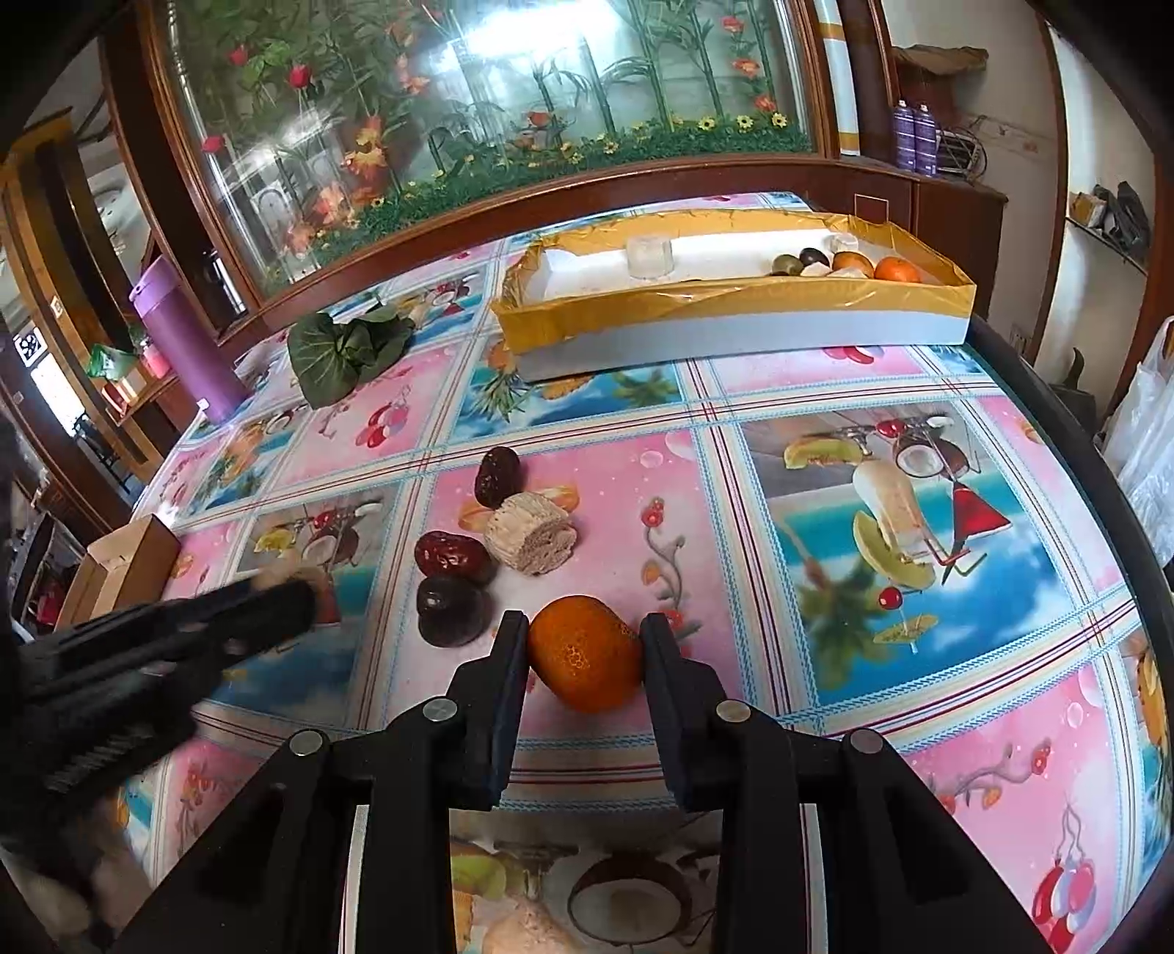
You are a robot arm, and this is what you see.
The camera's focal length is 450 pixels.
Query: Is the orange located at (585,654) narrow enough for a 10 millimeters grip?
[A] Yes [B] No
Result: [B]
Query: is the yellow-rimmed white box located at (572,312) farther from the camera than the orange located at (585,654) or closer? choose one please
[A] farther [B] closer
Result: [A]
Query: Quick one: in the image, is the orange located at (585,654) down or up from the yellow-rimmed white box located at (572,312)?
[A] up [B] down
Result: [B]
